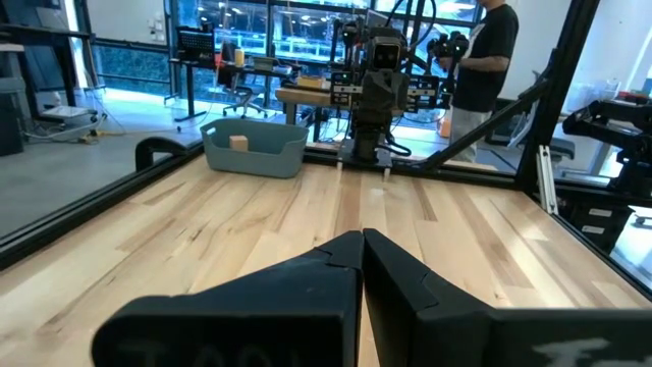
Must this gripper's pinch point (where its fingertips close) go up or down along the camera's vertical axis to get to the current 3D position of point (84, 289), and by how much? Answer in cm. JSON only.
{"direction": "down", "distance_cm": 8.1}

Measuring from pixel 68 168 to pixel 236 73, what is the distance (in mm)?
2033

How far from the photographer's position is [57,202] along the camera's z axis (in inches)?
82.36

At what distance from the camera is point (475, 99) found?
198.3 cm

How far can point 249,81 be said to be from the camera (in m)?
4.059

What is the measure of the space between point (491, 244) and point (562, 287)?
10.6 cm

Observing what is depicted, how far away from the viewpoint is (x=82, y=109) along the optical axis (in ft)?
11.748

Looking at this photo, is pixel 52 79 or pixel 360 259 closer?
pixel 360 259

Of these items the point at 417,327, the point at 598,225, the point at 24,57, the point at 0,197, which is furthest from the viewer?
the point at 24,57

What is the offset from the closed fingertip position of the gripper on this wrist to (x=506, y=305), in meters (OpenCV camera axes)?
(0.189, 0.113, 0.257)

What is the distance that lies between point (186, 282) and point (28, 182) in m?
2.764

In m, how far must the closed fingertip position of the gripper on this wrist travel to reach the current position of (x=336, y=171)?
0.617

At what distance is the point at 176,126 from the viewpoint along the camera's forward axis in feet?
12.597

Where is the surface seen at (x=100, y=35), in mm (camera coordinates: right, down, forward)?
(-2900, -1926, 4137)

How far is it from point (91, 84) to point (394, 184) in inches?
185.36

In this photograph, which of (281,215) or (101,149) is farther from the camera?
(101,149)

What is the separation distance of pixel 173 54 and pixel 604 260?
4675 millimetres

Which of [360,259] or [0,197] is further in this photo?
[0,197]

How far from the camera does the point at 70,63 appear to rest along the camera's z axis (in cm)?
354.4

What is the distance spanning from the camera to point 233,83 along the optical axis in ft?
13.076

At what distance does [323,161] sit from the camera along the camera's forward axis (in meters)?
0.761

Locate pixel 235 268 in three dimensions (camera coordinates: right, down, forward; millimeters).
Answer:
(-107, 93, 377)

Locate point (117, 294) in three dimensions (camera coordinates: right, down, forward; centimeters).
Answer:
(-20.6, 10.4, 31.8)

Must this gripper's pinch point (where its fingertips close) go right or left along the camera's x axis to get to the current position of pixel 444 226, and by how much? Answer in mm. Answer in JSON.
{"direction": "right", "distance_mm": 177}

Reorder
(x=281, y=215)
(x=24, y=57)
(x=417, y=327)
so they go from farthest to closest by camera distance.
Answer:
(x=24, y=57), (x=281, y=215), (x=417, y=327)

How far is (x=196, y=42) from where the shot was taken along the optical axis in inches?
151.99

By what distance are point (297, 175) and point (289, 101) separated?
51.57 inches
